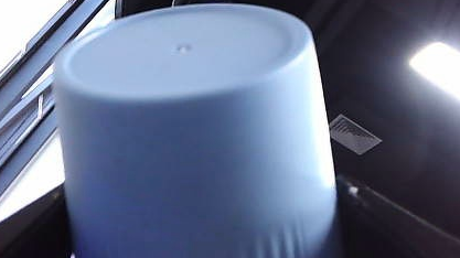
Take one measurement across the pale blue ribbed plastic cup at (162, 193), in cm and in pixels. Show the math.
Physical size ≈ 5.8 cm
Endpoints: (67, 205), (333, 172)
Apparent size = √((333 − 67)² + (205 − 172)²) = 268 px
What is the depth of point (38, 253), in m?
0.104
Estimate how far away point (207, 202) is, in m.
0.092
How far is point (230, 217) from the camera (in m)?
0.093
